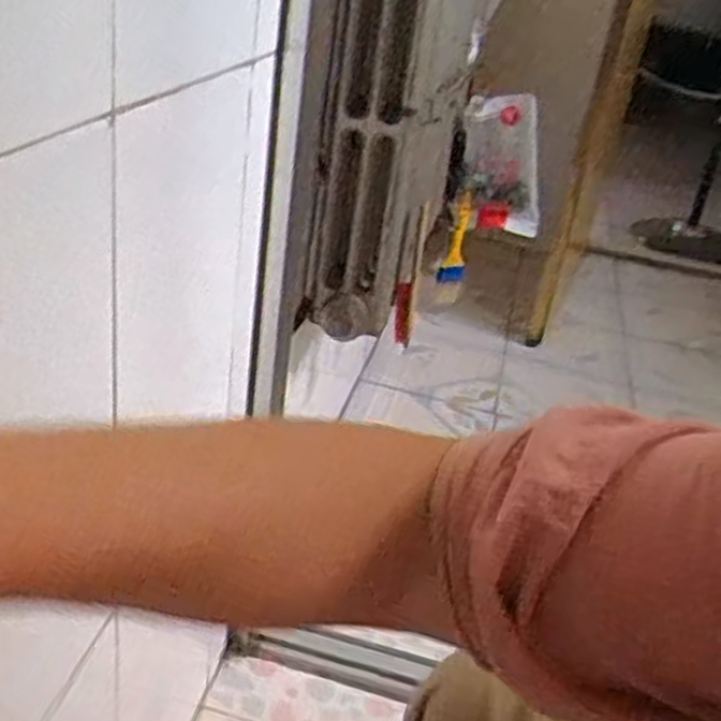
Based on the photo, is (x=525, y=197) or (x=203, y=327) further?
(x=525, y=197)

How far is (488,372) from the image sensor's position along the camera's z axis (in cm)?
206.2

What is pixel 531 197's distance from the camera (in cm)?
166.4

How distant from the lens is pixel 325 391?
162.7 cm

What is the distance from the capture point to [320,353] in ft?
5.208

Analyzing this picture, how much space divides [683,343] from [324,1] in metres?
1.720

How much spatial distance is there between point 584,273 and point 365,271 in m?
1.568

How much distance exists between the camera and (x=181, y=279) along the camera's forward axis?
85.4cm

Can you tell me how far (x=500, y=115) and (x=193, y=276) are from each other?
35.60 inches

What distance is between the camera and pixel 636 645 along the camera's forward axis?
0.941 feet

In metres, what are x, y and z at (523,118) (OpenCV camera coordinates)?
(0.304, -0.454, 1.593)

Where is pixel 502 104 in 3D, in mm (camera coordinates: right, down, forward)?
(260, -469, 1555)

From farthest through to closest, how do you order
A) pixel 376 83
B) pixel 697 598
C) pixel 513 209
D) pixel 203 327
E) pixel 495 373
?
pixel 495 373, pixel 513 209, pixel 376 83, pixel 203 327, pixel 697 598

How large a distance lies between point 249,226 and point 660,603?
0.639 metres

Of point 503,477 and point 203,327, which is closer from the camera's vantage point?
point 503,477

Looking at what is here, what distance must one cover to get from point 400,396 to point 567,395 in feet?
1.740

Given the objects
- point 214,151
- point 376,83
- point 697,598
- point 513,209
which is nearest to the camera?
point 697,598

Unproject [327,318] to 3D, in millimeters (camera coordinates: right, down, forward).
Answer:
(-44, -57, 1126)

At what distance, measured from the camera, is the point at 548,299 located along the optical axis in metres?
2.380

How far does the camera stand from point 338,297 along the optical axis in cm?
111.7

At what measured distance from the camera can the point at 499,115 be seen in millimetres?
1559

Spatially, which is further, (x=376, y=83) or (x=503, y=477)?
(x=376, y=83)

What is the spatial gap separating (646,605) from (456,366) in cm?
178.9
